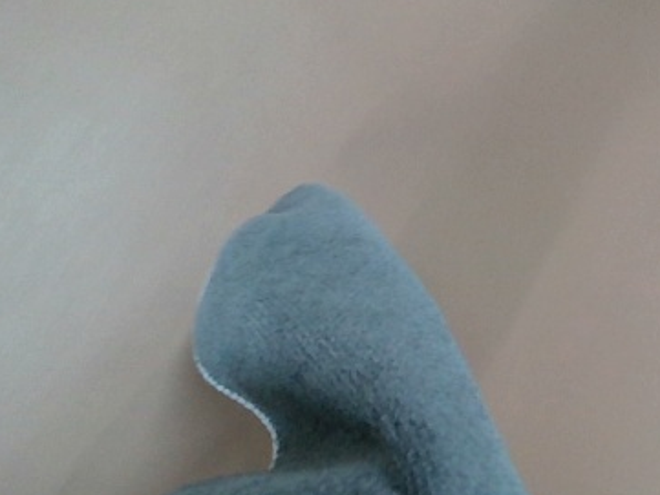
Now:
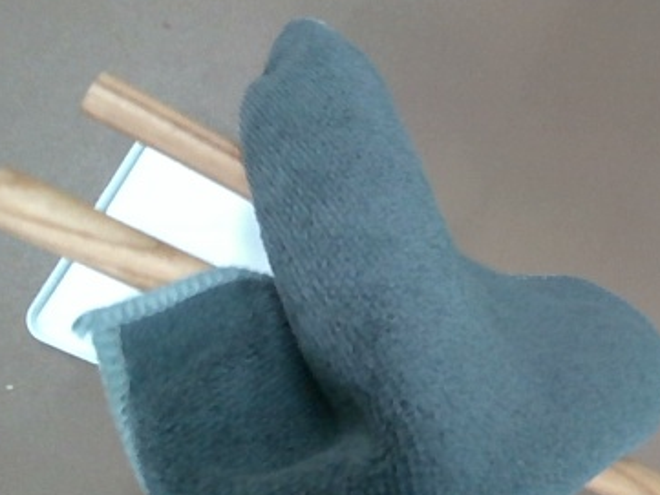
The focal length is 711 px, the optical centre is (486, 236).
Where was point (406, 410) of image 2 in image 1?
moved
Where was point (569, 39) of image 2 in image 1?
out of view
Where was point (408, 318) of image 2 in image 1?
moved
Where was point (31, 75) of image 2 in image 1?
out of view
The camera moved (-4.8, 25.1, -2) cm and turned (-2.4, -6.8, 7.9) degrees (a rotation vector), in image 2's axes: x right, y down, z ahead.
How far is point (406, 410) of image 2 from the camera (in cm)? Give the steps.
Match in image 1: it moved, so can't triangulate
Depth by eye ≈ 12.9 cm
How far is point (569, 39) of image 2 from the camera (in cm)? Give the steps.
Match in image 1: out of view, so can't triangulate
Depth by eye ≈ 40.0 cm
